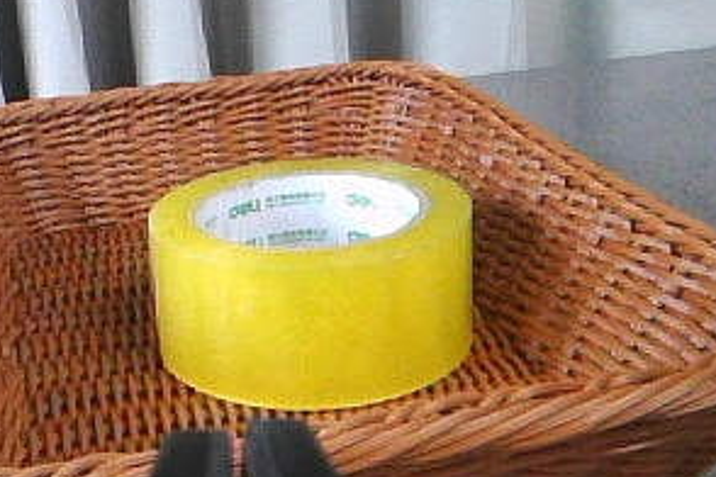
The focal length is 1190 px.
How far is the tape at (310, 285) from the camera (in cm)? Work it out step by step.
Actual size ≈ 10.2 cm
Edges: (154, 285), (471, 285)
Apparent size = 471 − 154 = 317 px
Distance = focal length × actual size / apparent size = 1190 × 10.2 / 317 = 38.3 cm
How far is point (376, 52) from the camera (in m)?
0.81
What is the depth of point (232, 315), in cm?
36.5
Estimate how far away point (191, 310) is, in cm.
37.6
